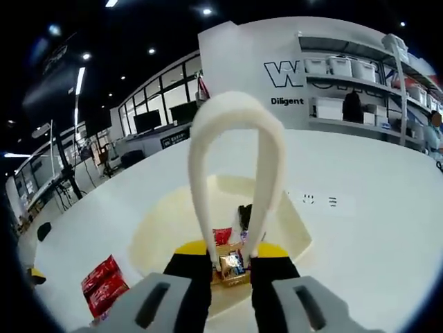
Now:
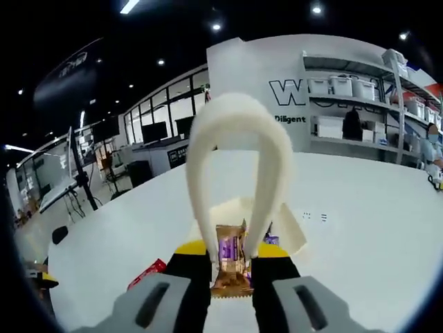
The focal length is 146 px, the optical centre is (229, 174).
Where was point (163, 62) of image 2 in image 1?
[154, 50]
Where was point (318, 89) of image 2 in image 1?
[315, 69]
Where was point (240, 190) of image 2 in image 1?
[223, 169]
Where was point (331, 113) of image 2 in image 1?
[330, 94]
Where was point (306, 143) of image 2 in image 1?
[305, 124]
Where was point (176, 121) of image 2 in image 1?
[171, 109]
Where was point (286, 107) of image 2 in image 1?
[282, 89]
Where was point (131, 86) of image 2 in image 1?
[123, 78]
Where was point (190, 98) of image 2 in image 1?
[183, 85]
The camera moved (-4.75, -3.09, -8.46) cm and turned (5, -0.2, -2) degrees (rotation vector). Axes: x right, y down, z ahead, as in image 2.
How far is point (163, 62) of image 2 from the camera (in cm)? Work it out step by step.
In image 1: (154, 50)
Lens distortion: too large to triangulate
Depth ≈ 259.0 cm
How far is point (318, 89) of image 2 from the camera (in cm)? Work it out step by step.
In image 1: (315, 69)
Lens distortion: too large to triangulate
Depth ≈ 126.6 cm
